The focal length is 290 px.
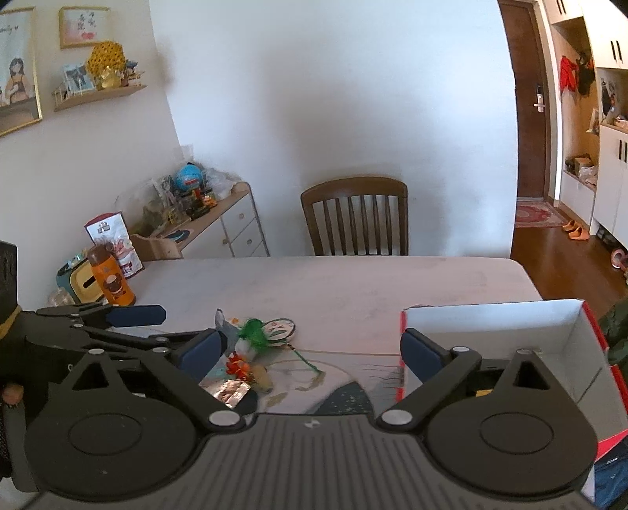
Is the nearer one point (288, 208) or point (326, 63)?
point (326, 63)

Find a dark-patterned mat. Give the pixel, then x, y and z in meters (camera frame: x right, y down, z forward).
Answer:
(345,396), at (0.049, 0.190, 0.384)

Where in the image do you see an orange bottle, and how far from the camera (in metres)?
(111, 281), 0.648 metres

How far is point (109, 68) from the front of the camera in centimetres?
75.2

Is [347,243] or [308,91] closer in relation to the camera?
[308,91]

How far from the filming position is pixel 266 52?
40.82 inches

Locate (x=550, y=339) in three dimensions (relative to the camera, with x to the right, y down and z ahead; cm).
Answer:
(35.4, 11.4, 31.5)

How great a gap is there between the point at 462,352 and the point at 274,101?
1.323m

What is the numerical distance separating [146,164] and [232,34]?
0.730 metres

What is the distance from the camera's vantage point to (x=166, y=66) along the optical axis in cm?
113.1

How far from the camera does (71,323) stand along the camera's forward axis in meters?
0.148

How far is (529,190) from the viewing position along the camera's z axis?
91.79 inches

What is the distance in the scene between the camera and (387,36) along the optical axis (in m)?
0.893

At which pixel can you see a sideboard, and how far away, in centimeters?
[220,220], 116.2 centimeters

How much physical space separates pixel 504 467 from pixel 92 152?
1311 millimetres

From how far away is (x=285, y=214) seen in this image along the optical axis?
57.26 inches

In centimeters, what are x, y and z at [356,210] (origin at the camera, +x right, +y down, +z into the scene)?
(19.7, -22.7, 126.2)

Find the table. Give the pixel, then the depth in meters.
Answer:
[353,282], 0.615 meters

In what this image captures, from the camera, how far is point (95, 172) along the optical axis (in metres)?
0.894

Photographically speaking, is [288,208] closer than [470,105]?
No

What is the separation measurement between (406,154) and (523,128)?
6.656 feet

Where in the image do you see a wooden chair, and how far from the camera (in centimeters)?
[355, 221], 127.7 centimeters

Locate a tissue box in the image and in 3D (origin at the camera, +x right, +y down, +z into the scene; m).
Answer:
[76, 276], at (-0.701, 0.044, 0.674)
